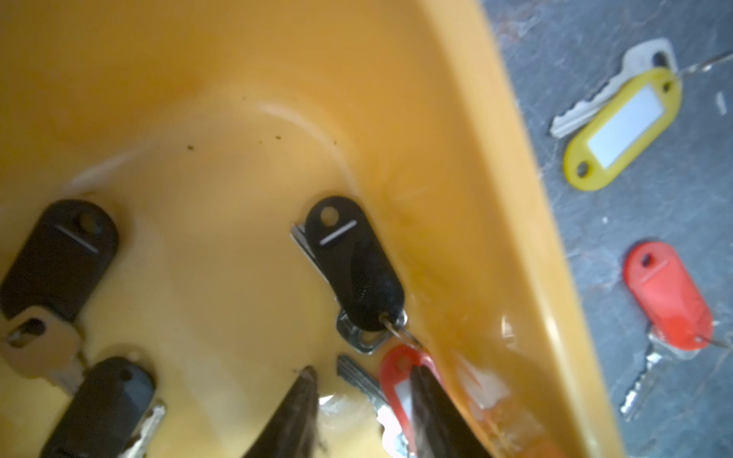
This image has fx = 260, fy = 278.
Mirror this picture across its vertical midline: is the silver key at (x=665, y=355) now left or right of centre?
left
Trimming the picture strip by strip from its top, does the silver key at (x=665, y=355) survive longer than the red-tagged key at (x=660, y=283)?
yes
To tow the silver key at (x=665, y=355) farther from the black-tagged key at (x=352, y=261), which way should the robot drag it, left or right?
right
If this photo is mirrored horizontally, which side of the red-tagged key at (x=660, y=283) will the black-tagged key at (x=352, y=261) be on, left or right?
right
